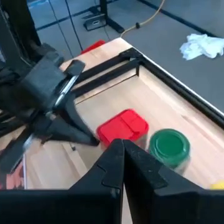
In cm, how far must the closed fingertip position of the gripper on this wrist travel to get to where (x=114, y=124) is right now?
17.6

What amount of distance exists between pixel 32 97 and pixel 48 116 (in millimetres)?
43

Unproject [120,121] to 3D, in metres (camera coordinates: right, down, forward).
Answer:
(0.012, 0.014, 0.288)

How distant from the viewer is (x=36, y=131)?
0.786ft

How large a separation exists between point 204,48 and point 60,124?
1.978 m

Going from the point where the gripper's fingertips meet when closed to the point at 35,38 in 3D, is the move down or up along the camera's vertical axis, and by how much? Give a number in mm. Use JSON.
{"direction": "up", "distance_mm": 330}

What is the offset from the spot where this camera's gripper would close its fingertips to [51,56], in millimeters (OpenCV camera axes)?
(-72, -80, 109)

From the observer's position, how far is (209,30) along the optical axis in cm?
213.2

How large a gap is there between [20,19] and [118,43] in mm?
385

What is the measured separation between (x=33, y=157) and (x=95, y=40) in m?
1.982

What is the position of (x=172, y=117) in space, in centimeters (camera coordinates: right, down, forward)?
(16.2, 1.6, 55.2)

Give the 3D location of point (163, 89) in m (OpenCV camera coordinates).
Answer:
(0.157, -0.067, 0.618)

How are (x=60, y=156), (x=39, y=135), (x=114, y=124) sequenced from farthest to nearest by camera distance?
(x=60, y=156), (x=114, y=124), (x=39, y=135)

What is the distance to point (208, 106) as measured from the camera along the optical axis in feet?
1.805

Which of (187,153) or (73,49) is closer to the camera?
(187,153)

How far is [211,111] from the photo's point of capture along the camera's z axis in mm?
540

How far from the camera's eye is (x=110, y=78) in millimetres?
660

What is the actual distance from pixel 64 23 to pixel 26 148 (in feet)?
8.711

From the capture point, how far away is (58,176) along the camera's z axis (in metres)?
0.474

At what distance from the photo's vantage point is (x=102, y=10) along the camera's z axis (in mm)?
2465

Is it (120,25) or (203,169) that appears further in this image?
(120,25)

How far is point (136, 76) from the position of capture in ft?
2.177

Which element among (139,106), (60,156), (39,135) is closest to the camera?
(39,135)

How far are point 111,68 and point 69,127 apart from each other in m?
0.461

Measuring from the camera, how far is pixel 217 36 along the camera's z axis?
6.738 feet

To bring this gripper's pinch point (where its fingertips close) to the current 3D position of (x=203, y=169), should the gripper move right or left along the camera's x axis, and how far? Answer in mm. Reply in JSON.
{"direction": "right", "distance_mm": 198}

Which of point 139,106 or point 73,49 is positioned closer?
point 139,106
